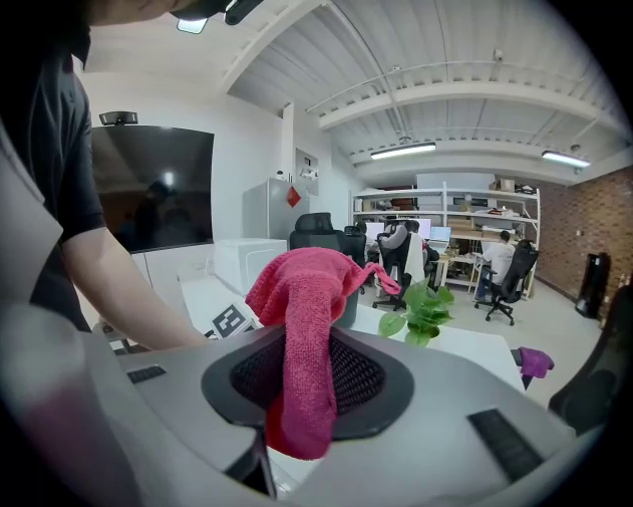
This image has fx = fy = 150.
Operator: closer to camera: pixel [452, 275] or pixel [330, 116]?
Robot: pixel [330, 116]
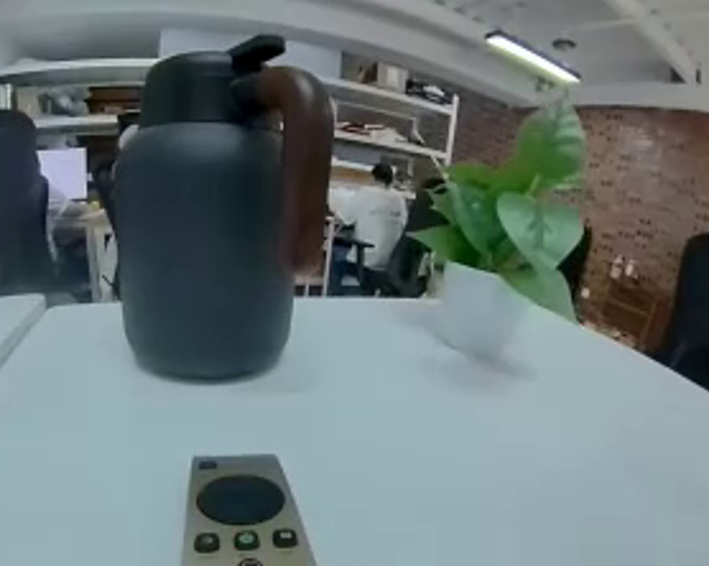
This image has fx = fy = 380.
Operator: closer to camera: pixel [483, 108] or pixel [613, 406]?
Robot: pixel [613, 406]
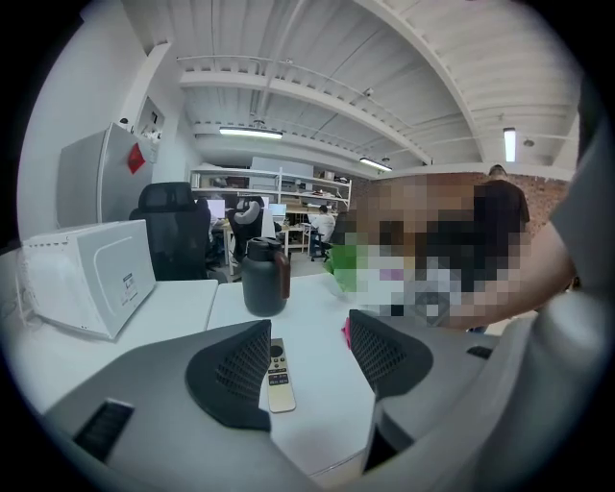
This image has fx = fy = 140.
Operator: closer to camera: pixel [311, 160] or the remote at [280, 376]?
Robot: the remote at [280, 376]
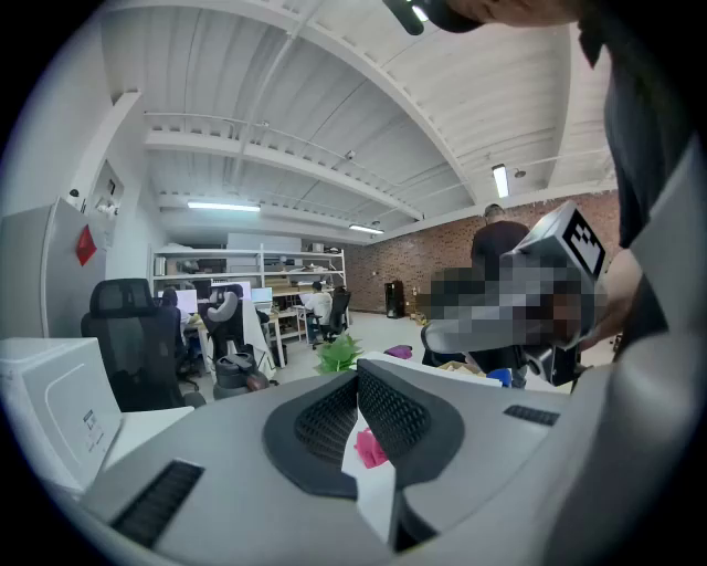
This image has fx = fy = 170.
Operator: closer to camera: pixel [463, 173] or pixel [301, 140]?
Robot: pixel [301, 140]
